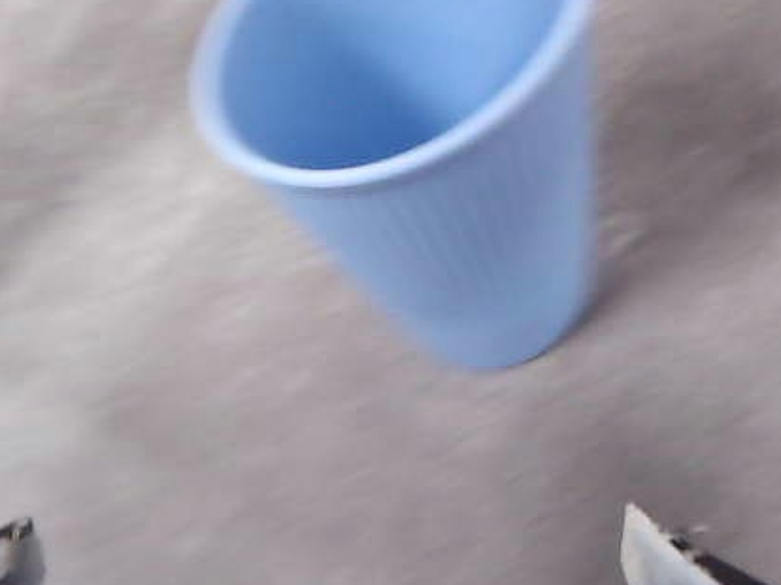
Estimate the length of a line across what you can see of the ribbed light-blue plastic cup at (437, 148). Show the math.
Actual size ≈ 7.8 cm
Edges: (216, 148), (591, 148)
Size in pixels = 591 − 216 = 375 px
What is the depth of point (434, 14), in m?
0.206
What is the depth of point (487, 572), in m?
0.222
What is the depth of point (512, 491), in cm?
22.9
